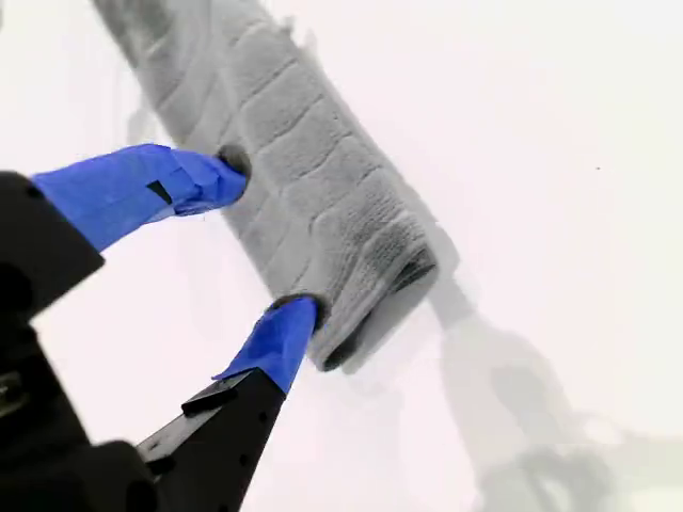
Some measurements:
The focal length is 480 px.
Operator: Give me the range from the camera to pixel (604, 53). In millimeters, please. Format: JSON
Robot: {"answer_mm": 157}
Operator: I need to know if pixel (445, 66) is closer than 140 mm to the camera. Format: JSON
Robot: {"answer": false}
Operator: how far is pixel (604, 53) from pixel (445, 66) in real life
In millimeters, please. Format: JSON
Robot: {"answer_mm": 59}
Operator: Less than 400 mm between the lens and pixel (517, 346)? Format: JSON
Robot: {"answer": true}
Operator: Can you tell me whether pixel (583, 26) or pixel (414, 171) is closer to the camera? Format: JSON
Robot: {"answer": "pixel (583, 26)"}
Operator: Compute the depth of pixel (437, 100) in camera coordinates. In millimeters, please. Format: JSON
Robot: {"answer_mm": 199}
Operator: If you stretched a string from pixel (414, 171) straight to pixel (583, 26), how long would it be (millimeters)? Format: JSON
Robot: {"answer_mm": 80}
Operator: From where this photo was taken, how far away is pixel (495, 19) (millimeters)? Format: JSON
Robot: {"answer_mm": 180}
